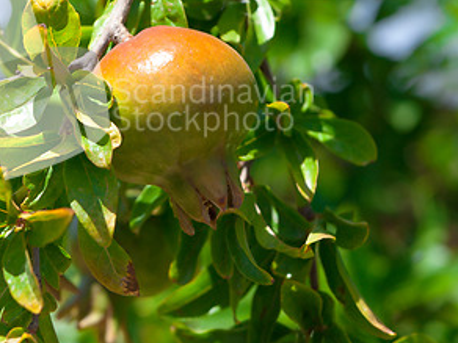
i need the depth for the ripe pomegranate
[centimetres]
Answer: 56.2 centimeters.
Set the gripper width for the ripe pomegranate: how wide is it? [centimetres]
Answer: 6.3 centimeters.
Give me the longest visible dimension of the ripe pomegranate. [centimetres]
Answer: 9.1 centimeters.
